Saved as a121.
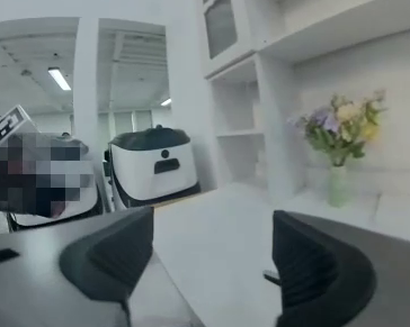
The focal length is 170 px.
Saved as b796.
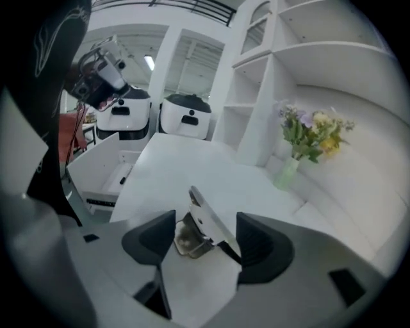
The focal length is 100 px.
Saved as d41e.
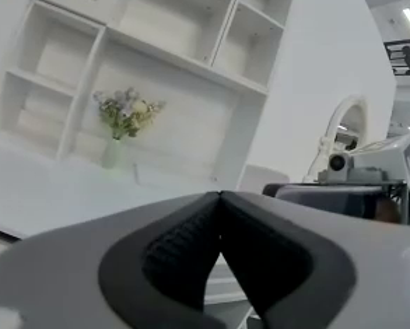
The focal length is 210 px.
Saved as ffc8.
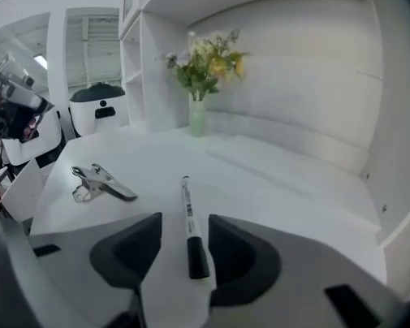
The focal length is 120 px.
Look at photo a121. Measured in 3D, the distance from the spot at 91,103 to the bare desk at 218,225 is 62 inches.
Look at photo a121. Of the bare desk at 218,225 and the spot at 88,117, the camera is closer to the bare desk at 218,225.
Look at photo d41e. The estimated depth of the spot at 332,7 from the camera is 44 inches.
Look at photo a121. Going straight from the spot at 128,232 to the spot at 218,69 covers 26 inches.
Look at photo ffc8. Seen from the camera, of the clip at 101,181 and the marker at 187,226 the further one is the clip.
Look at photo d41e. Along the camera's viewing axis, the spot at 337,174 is 8 inches out.
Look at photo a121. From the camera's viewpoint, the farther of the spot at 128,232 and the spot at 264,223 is the spot at 264,223.
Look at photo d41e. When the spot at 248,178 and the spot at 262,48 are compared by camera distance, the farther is the spot at 248,178.
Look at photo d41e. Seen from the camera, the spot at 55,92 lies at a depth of 31 inches.
